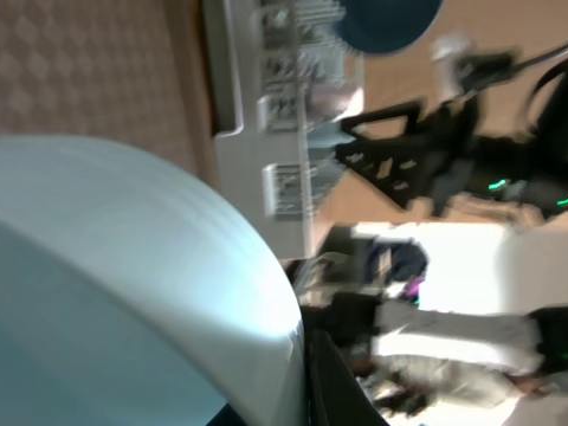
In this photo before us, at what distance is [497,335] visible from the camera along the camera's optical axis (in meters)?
0.459

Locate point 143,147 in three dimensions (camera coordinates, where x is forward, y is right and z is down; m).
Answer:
(0.308, -0.111, -0.052)

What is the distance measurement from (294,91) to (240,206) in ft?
0.449

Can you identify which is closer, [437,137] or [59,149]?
[59,149]

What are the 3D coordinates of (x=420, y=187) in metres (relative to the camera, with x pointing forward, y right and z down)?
(0.301, 0.109, -0.020)

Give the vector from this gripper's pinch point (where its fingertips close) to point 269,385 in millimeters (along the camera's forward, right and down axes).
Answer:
(-30, -6, -5)

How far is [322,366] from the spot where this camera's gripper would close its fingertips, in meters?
0.024

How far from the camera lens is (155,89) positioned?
0.323m

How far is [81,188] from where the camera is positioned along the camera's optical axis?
6.4 centimetres

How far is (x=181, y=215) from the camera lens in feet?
0.242

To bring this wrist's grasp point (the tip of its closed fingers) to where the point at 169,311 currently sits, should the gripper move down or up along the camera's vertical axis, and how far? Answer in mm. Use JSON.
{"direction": "up", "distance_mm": 20}

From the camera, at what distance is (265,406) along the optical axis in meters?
0.060

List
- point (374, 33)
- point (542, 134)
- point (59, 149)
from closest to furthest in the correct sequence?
point (59, 149) < point (542, 134) < point (374, 33)

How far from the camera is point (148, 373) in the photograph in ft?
0.445

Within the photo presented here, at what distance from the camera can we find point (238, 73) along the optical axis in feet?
1.252

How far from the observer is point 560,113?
0.880 feet

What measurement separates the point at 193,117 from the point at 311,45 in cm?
43.8

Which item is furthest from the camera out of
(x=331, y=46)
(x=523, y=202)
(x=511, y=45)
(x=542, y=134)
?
(x=511, y=45)

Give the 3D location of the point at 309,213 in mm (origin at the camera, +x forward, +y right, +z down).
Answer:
(419, 28, 1)

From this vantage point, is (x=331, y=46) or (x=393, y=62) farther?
(x=393, y=62)

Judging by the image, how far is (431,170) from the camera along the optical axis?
293 mm

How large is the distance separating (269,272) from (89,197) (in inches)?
1.54

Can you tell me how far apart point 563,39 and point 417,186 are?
0.773m

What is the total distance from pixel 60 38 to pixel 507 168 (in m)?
0.326

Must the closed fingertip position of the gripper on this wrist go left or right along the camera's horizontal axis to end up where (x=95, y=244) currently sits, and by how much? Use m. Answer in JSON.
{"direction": "left", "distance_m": 0.029}

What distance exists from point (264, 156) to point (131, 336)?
0.296m
